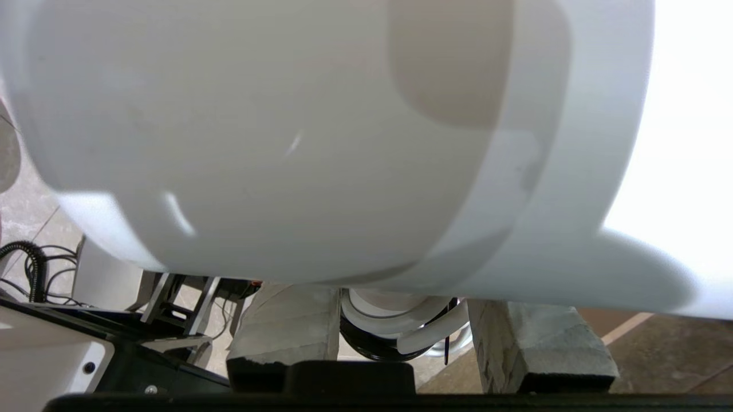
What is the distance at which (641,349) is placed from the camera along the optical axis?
0.713 meters

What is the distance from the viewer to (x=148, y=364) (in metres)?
0.366

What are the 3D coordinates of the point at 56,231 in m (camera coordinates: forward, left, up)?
(0.968, 0.807, -0.065)

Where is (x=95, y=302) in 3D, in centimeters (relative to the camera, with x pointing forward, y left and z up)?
(76.6, 55.8, -19.8)

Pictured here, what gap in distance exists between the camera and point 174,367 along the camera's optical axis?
1.213ft

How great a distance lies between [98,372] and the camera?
35.2cm

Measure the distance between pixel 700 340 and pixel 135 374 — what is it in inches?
33.96

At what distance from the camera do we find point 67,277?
0.984 meters

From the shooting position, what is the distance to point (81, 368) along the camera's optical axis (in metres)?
0.349

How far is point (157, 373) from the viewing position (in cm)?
36.5

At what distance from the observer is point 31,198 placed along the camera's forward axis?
95.2 cm

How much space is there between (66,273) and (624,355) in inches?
52.57

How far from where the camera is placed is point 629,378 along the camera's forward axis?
69.0 cm

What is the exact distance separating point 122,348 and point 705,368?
0.865 m

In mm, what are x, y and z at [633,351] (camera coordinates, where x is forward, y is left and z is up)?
(723, -522, -283)
